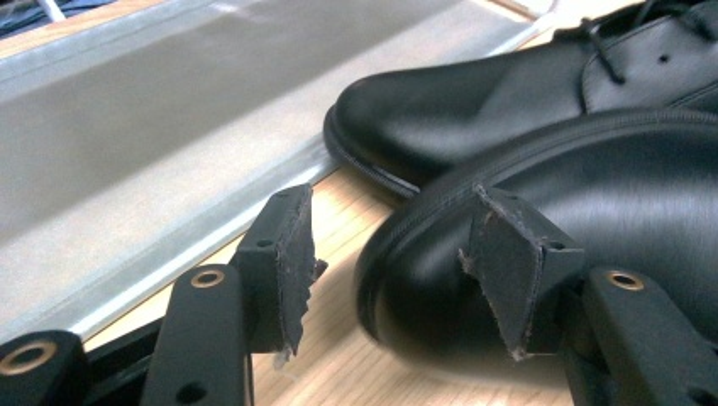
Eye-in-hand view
Input: Which is nearer to the camera, would you say: pixel (x=17, y=154) or pixel (x=248, y=281)?
Output: pixel (x=248, y=281)
Input: Pixel (x=315, y=48) is how far from the camera? [centimetres]
Output: 30.9
Input: Which of pixel (x=512, y=151) and pixel (x=112, y=178) is the camera farther from?
Output: pixel (x=112, y=178)
